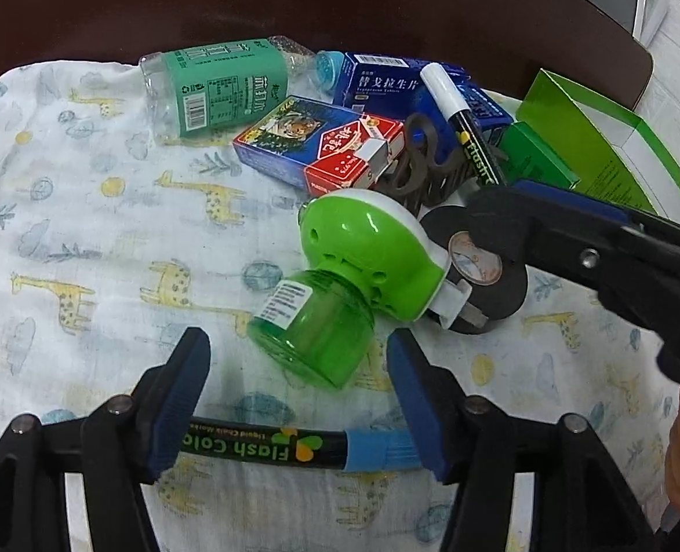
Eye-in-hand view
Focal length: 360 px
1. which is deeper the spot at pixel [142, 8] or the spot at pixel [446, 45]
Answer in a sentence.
The spot at pixel [446, 45] lies farther out.
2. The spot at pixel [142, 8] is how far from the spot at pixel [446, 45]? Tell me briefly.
Straight line: 26.6 cm.
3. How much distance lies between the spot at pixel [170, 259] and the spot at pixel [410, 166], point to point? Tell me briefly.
~14.2 cm
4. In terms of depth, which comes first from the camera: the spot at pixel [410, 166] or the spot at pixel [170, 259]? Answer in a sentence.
The spot at pixel [170, 259] is the nearer one.
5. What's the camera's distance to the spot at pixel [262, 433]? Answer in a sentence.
It's about 12.4 cm away.
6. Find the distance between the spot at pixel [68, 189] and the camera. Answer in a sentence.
The camera is 17.2 cm from the spot at pixel [68, 189].
